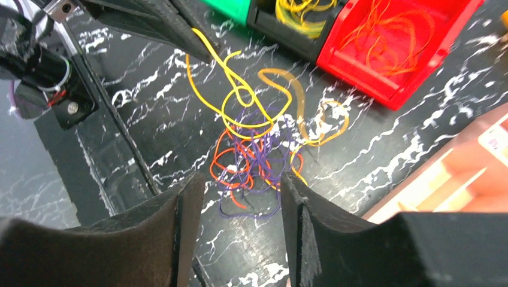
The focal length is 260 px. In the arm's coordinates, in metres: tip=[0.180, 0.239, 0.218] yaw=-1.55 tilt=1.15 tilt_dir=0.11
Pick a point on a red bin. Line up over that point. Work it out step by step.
Red bin: pixel (342, 61)
Where the gripper would land: (276, 199)
Gap right in the image: about 0.094 m
Gap up in the image: about 0.165 m
Image right, in the arm's axes = (cos(yaw), sin(yaw)) = (cos(-1.55), sin(-1.55)) = (0.021, -1.000)
Image up, in the arm's axes = (-sin(yaw), cos(yaw)) = (1.000, 0.021)
Move = gap right * image right + gap up * image up = 0.094 * (0.021, -1.000) + 0.165 * (1.000, 0.021) = (0.167, -0.091) m
New position = tip + move = (0.180, 0.239) + (0.167, -0.091) = (0.347, 0.148) m
Length of the move = sqrt(0.167^2 + (-0.091)^2) = 0.190 m
Lined up to begin with (within 0.02 m)? 0.190 >= 0.02, so no
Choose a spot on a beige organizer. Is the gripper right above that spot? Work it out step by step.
Beige organizer: pixel (459, 182)
Where the gripper would land: (276, 199)
Gap right in the image: about 0.199 m
Gap up in the image: about 0.011 m
Image right, in the arm's axes = (cos(yaw), sin(yaw)) = (cos(-1.55), sin(-1.55)) = (0.021, -1.000)
Image up, in the arm's axes = (-sin(yaw), cos(yaw)) = (1.000, 0.021)
Move = gap right * image right + gap up * image up = 0.199 * (0.021, -1.000) + 0.011 * (1.000, 0.021) = (0.015, -0.199) m
New position = tip + move = (0.180, 0.239) + (0.015, -0.199) = (0.195, 0.040) m
Length of the move = sqrt(0.015^2 + (-0.199)^2) = 0.200 m
Lined up (within 0.02 m)? 0.200 >= 0.02, so no
